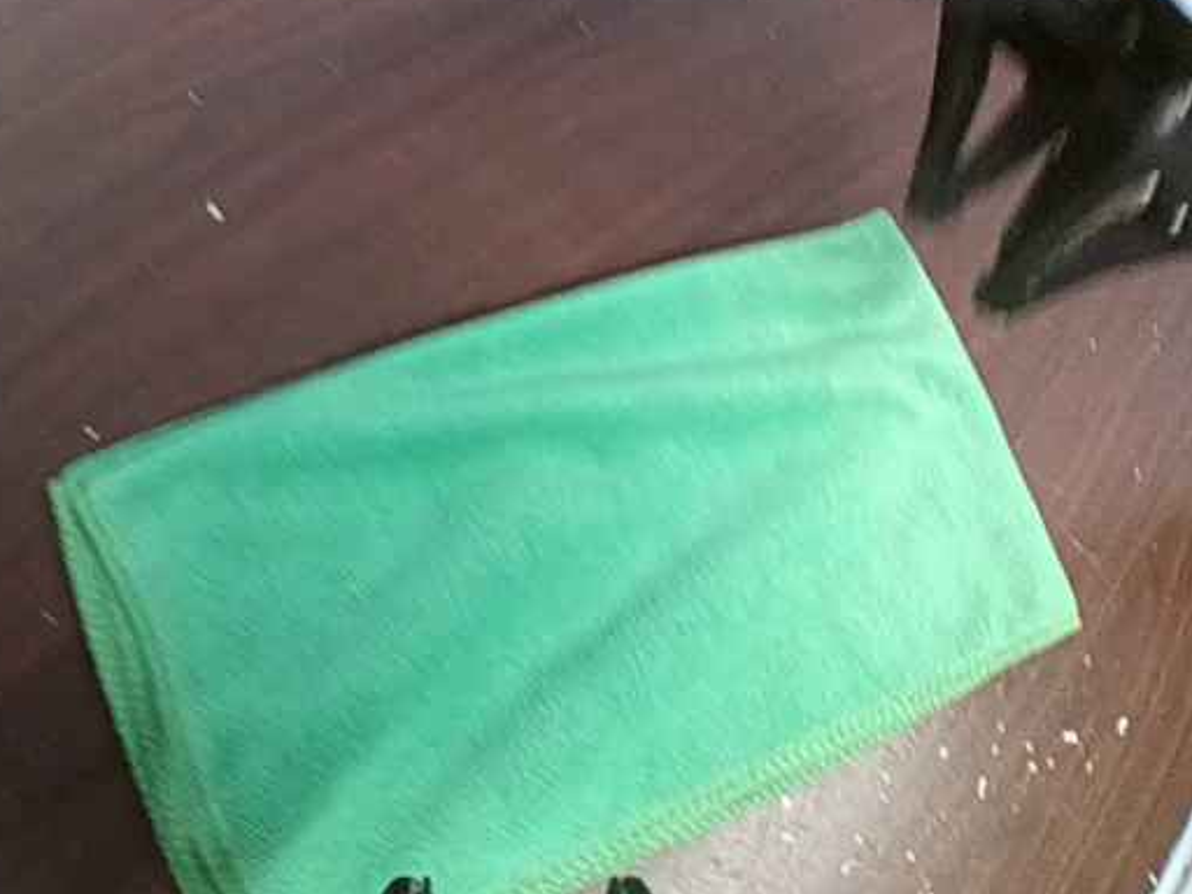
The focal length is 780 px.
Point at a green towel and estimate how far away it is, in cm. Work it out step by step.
Location: (483, 608)
Edges: (473, 325), (662, 849)
Size in pixels = √((662 − 473)² + (849 − 325)²) = 557 px
True size ≈ 15.4 cm
Distance = focal length × true size / size in pixels = 780 × 15.4 / 557 = 21.6 cm
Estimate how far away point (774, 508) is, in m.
0.213
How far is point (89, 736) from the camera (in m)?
0.180
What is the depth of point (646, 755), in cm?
19.3
